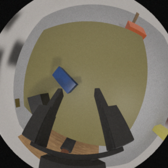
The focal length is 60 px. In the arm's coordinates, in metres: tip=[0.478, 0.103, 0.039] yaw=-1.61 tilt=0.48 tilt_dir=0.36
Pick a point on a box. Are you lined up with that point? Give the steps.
Box: at (38, 101)
Spot straight below the gripper: (85, 89)
Error right in the picture ~ -0.208 m
Error up in the picture ~ -0.056 m
Picture right, in the arm's axes = (cos(yaw), sin(yaw)) = (cos(-1.61), sin(-1.61)) = (-0.039, -0.999)
Picture up, in the arm's axes = (-sin(yaw), cos(yaw)) = (0.999, -0.039)
Move = error right * picture right + error up * picture up = -0.208 * (-0.039, -0.999) + (-0.056) * (0.999, -0.039) = (-0.048, 0.210) m
New position = tip + move = (0.478, 0.103) + (-0.048, 0.210) = (0.430, 0.313) m
Distance to move = sqrt((-0.048)**2 + 0.210**2) = 0.215 m
Lined up (within 0.02 m)? 0.215 >= 0.02, so no
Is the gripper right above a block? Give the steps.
Block: at (65, 80)
Spot straight below the gripper: (85, 89)
Error right in the picture ~ -0.072 m
Error up in the picture ~ 0.034 m
Picture right, in the arm's axes = (cos(yaw), sin(yaw)) = (cos(-1.61), sin(-1.61)) = (-0.039, -0.999)
Picture up, in the arm's axes = (-sin(yaw), cos(yaw)) = (0.999, -0.039)
Move = error right * picture right + error up * picture up = -0.072 * (-0.039, -0.999) + 0.034 * (0.999, -0.039) = (0.037, 0.071) m
New position = tip + move = (0.478, 0.103) + (0.037, 0.071) = (0.515, 0.174) m
Distance to move = sqrt(0.037**2 + 0.071**2) = 0.080 m
Lined up (within 0.02 m)? 0.080 >= 0.02, so no
